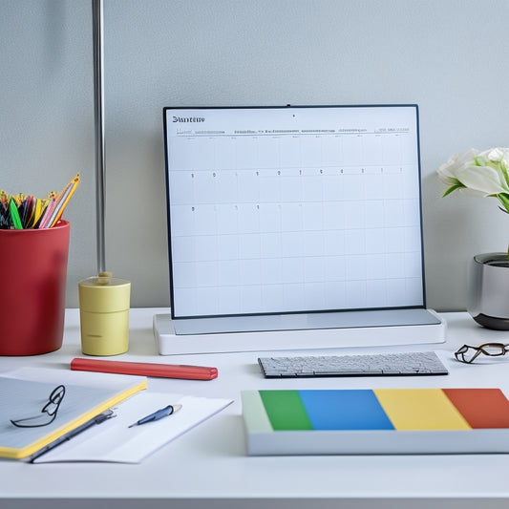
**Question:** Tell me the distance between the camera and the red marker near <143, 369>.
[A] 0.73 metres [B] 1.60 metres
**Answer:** [B] 1.60 metres

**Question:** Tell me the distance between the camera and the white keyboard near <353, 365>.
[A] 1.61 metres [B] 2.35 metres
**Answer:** [A] 1.61 metres

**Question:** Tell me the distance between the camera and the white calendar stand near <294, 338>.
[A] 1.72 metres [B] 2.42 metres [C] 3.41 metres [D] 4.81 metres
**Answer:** [A] 1.72 metres

